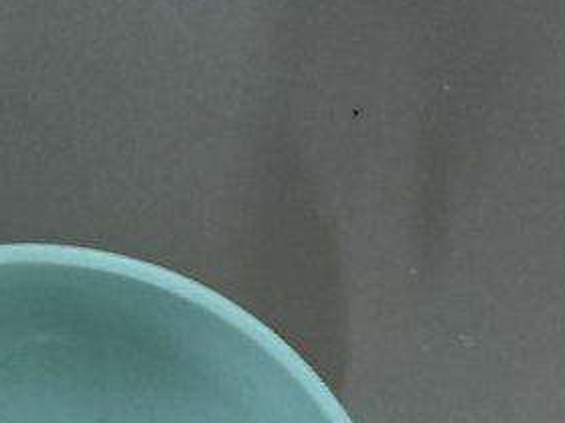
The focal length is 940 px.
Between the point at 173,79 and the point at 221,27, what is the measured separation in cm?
1.7

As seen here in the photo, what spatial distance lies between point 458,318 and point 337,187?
4.3 centimetres

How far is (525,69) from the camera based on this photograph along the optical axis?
226mm

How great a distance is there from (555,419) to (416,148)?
73 millimetres

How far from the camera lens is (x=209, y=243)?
0.728 ft

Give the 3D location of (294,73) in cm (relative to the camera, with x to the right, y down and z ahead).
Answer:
(0.3, -3.2, 22.0)

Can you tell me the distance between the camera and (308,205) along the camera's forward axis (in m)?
0.22

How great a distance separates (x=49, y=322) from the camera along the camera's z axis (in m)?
0.21

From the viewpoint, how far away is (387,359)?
230 mm

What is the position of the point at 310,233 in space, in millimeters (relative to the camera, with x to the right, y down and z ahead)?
(7, 5, 224)

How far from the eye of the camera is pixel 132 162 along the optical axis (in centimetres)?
21.8

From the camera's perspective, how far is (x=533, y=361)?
0.766ft

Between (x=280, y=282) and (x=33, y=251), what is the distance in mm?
67

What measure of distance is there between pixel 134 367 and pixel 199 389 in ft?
0.05

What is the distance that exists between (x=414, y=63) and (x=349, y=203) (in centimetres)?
3.6

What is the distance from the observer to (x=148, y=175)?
219mm

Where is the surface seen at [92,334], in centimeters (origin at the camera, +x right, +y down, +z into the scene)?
(-4.3, 2.8, 21.1)

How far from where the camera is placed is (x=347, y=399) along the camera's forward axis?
0.753 ft
